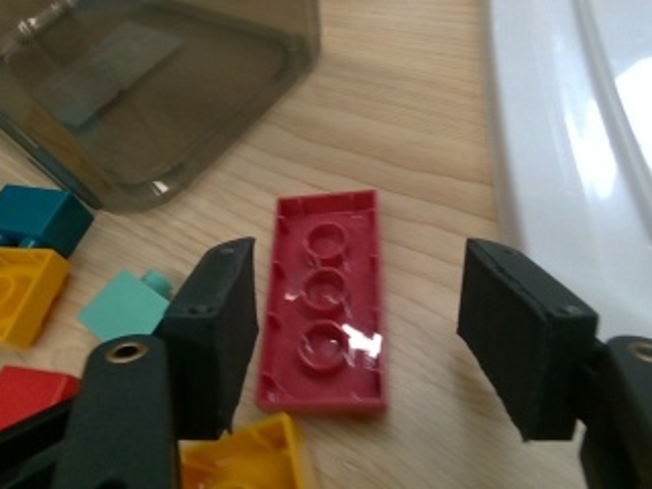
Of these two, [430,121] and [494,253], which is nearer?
[494,253]

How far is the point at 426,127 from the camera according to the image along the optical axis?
0.165 meters

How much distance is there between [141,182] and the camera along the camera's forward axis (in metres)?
0.149

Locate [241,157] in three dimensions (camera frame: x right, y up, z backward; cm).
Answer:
(-3.3, 3.4, -17.3)

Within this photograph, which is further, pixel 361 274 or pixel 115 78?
pixel 115 78

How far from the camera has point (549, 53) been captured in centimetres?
16.6

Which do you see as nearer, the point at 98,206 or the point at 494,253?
the point at 494,253

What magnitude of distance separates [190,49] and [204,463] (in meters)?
0.194

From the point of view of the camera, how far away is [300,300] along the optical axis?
0.122 m

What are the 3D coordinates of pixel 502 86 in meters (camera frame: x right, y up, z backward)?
(0.062, 0.056, -0.157)

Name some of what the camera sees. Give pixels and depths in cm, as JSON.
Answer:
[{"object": "dark red plate", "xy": [331, 300], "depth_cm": 12.3}, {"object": "white lid", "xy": [628, 166], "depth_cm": 13.2}]

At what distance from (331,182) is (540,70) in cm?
8.6

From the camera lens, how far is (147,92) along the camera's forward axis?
20.6cm

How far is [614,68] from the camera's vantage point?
0.155 meters

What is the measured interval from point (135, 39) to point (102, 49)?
18mm

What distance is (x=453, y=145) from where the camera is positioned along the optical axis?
6.22 inches

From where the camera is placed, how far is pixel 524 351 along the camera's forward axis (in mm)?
71

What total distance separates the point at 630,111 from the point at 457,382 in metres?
0.106
